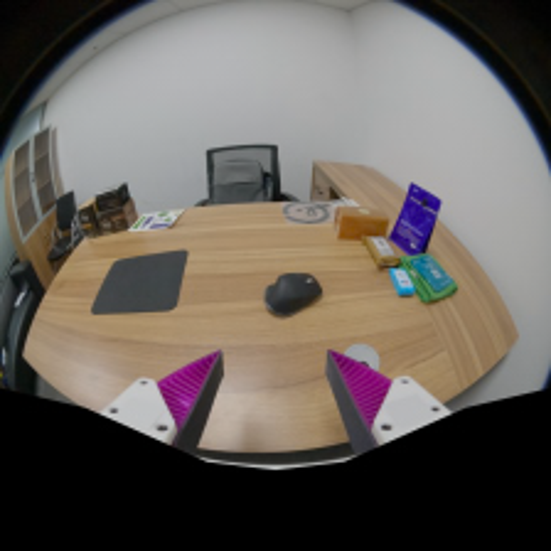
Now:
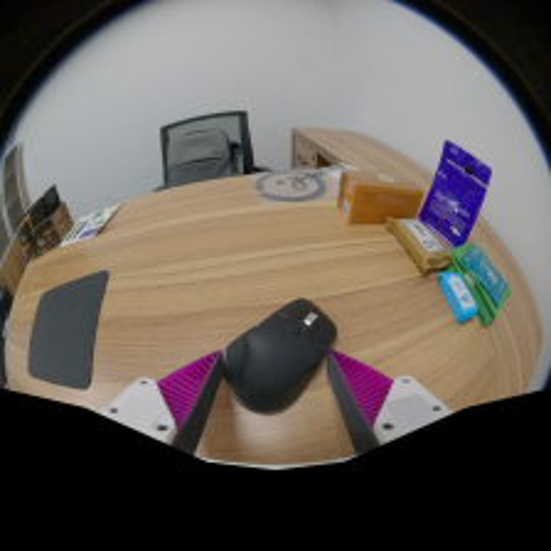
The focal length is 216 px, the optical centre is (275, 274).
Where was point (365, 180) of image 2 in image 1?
[349, 213]
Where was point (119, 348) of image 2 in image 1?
[201, 287]
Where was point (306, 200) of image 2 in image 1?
[314, 223]
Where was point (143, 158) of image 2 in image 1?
[183, 171]
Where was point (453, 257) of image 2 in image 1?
[403, 260]
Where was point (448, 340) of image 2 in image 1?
[389, 302]
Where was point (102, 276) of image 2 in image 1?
[182, 253]
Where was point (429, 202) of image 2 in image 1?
[397, 226]
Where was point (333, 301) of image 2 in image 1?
[321, 274]
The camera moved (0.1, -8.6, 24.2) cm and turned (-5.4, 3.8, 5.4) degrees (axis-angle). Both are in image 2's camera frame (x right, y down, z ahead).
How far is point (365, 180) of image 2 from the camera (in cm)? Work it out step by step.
Match in image 1: (349, 213)
Lens distortion: too large to triangulate
Depth ≈ 30.4 cm
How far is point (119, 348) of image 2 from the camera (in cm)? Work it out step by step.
Match in image 1: (201, 287)
Lens distortion: too large to triangulate
Depth ≈ 19.6 cm
